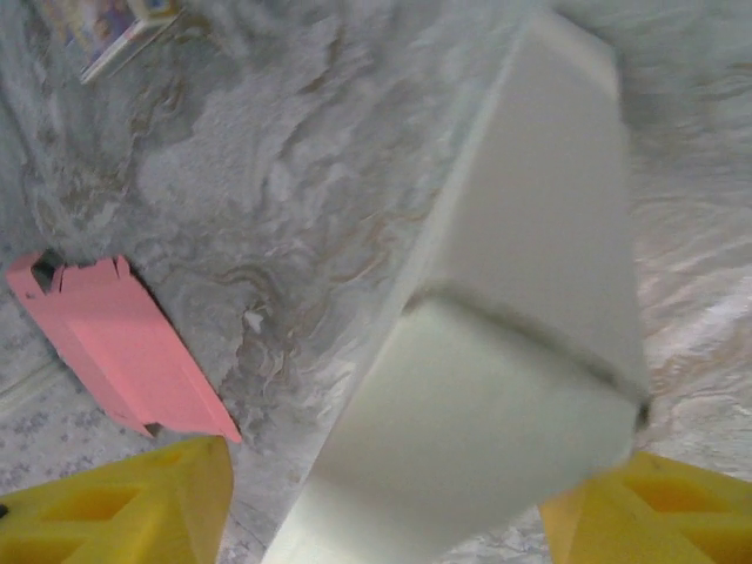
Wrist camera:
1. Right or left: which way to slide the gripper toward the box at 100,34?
Left
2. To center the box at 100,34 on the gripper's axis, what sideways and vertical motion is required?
145 millimeters left; 88 millimeters up
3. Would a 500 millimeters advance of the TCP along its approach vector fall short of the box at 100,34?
No
